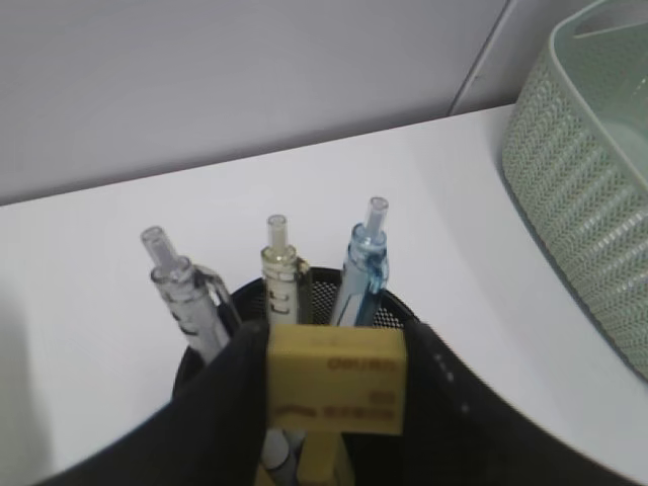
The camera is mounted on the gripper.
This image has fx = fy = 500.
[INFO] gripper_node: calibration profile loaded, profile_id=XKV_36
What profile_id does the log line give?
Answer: XKV_36
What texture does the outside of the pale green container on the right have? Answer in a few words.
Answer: A woven-looking texture
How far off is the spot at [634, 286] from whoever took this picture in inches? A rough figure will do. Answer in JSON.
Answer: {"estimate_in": 9}
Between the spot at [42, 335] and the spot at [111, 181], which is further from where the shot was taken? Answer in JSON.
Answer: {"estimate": "spot at [111, 181]"}
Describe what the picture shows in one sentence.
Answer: A dark gripper holds a small yellowish block with printing on it above a black mesh holder with pens in it, on a white surface beside a pale green basket.
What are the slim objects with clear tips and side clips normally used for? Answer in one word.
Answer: Writing
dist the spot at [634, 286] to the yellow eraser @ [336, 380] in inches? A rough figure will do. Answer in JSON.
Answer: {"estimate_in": 8}
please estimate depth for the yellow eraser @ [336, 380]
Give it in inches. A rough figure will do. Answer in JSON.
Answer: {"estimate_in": 4}
